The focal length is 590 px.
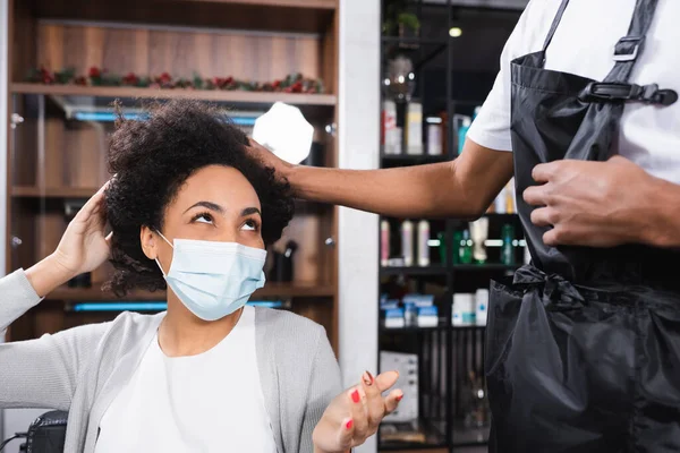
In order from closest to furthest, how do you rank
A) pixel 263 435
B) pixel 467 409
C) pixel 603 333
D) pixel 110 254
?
1. pixel 603 333
2. pixel 263 435
3. pixel 110 254
4. pixel 467 409

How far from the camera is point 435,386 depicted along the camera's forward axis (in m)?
3.46

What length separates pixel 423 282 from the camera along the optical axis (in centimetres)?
340

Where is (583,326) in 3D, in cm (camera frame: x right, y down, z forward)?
(35, 14, 85)

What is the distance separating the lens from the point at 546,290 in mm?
918

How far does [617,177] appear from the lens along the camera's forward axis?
76 cm

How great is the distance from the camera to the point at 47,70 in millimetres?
2977

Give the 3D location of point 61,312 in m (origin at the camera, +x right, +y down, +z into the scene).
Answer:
(-1.47, 0.45, 3.12)

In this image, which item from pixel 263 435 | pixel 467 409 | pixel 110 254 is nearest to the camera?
pixel 263 435

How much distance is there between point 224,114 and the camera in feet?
5.13

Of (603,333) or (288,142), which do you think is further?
(288,142)

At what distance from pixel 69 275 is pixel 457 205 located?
38.5 inches

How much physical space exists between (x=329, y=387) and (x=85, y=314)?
7.23 feet

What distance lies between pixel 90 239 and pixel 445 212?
35.7 inches

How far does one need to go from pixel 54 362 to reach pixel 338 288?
1777 millimetres

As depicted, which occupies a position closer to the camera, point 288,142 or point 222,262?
point 222,262

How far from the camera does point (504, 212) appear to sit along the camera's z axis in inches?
136

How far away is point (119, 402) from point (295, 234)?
2047 mm

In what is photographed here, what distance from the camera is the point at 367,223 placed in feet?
9.99

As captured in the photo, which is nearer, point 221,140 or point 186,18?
point 221,140

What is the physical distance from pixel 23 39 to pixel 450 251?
2.47m

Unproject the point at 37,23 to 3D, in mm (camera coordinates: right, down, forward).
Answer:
(-1631, -1099, 3180)

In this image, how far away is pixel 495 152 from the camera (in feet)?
4.11
